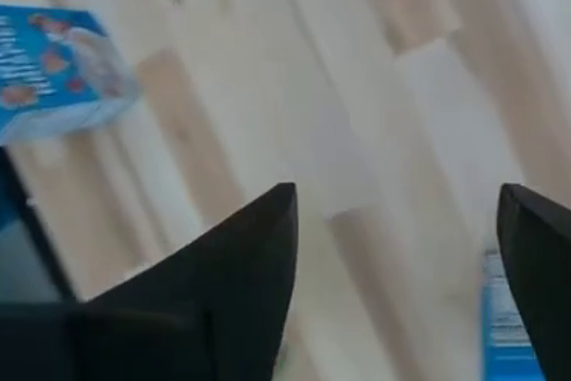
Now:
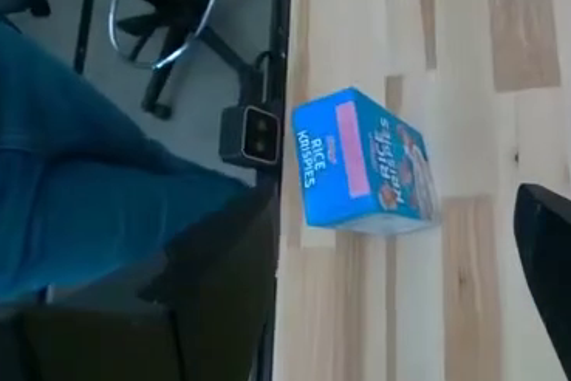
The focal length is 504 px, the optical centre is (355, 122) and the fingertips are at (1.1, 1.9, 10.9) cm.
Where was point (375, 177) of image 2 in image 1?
out of view
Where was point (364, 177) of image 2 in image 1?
out of view
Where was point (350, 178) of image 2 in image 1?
out of view
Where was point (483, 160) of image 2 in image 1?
[151, 12]
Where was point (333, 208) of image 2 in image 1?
out of view
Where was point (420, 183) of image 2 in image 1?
[90, 63]
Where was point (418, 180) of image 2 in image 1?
[86, 61]
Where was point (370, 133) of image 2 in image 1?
out of view
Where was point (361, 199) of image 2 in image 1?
out of view
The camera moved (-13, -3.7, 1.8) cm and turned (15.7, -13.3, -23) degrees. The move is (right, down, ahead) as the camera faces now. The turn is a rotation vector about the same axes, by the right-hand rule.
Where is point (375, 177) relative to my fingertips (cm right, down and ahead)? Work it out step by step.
Same point in image 1: out of view, so can't triangulate
Depth: about 27.8 cm
Right of the camera = (x - centre x) * depth / focal length = (375 - 355) * 27.8 / 504 = 1.1 cm
Down from the camera = (y - centre y) * depth / focal length = (177 - 122) * 27.8 / 504 = 3.0 cm
From the fingertips = (right, down, depth) - fingertips = (1.1, 3.0, 27.8) - (1.1, 1.9, 10.9) = (0.0, 1.1, 16.9) cm
Between the fingers? no
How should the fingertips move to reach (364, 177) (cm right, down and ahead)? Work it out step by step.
Same point in image 1: out of view, so can't triangulate
Depth: about 27.0 cm
Right of the camera = (x - centre x) * depth / focal length = (364 - 355) * 27.0 / 504 = 0.5 cm
Down from the camera = (y - centre y) * depth / focal length = (177 - 122) * 27.0 / 504 = 2.9 cm
From the fingertips = (right, down, depth) - fingertips = (0.5, 2.9, 27.0) - (1.1, 1.9, 10.9) = (-0.6, 1.0, 16.1) cm
Between the fingers? no
